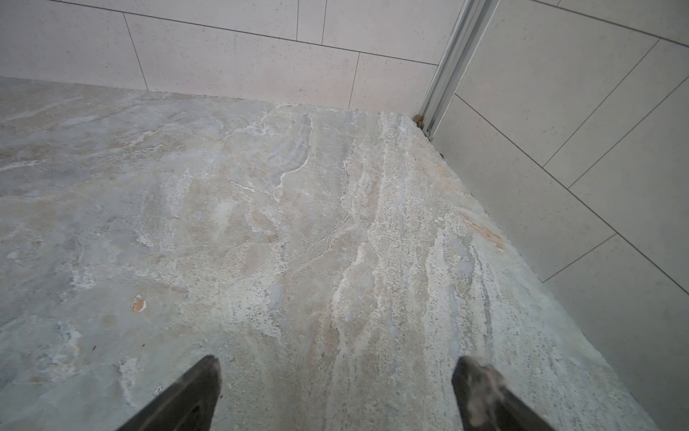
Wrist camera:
**Question:** Which object has the greater depth, the spot at pixel (403, 194) or the spot at pixel (71, 416)?
a: the spot at pixel (403, 194)
b: the spot at pixel (71, 416)
**Answer:** a

**Question:** Which of these two is further from the camera: the spot at pixel (229, 396), the spot at pixel (415, 243)?
a: the spot at pixel (415, 243)
b: the spot at pixel (229, 396)
**Answer:** a

**Question:** Say whether the spot at pixel (423, 108) sits closer to the lens than the spot at pixel (563, 336) does.
a: Yes
b: No
**Answer:** b

**Question:** Tell me how far into the scene the spot at pixel (310, 342) sits, measured from the camera.
a: 27.6 cm
b: 16.4 cm
c: 46.5 cm
d: 78.4 cm
**Answer:** b

